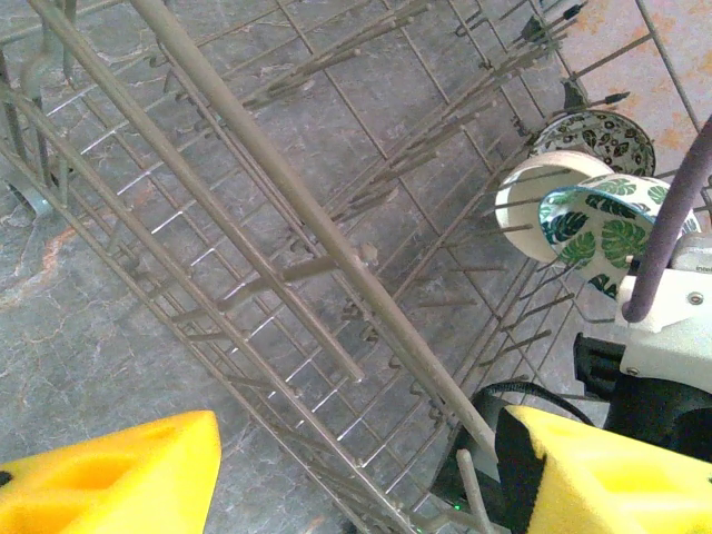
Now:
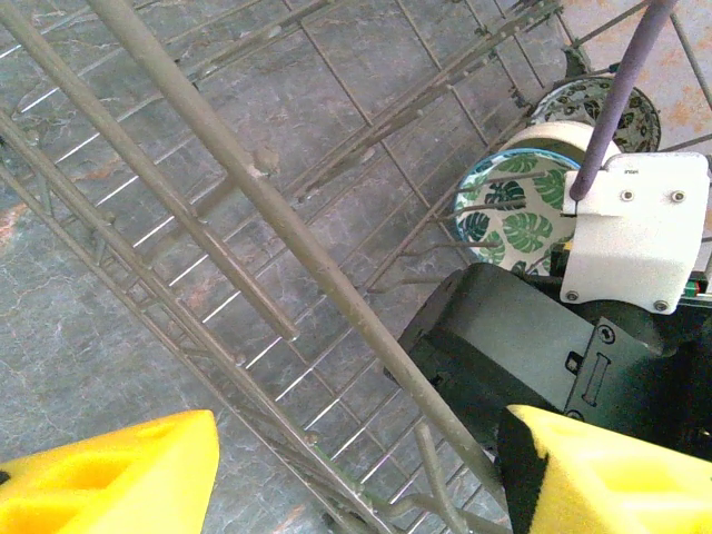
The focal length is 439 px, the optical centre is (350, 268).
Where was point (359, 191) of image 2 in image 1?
[371, 215]
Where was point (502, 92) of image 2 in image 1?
[503, 120]
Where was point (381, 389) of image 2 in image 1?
[393, 405]
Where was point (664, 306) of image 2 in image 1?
moved
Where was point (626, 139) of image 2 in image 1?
[622, 166]
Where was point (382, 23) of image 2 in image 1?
[391, 56]
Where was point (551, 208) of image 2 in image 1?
hidden
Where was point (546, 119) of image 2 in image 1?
[547, 147]
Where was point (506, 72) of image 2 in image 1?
[507, 100]
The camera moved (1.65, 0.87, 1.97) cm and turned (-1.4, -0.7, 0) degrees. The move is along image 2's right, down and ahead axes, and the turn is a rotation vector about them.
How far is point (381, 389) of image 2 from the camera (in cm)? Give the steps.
Same point in image 1: (393, 405)
Lens distortion: small
With the camera's turn undone = (393, 405) rotated by (1.4, 0.7, 0) degrees = (398, 393)
Parallax in x = 398 - 381 = 17 px
Pixels from centre = 398 - 350 = 48 px
Depth = (focal length * move right - pixels from centre * move ahead) / parallax = (439 * 1.65 - 48 * 1.97) / 17 = (724.35 - 94.56) / 17 = 629.79 / 17 = 37.0 cm
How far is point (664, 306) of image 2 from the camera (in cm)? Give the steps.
Same point in image 1: it moved, so can't triangulate
Depth ~ 18.7 cm
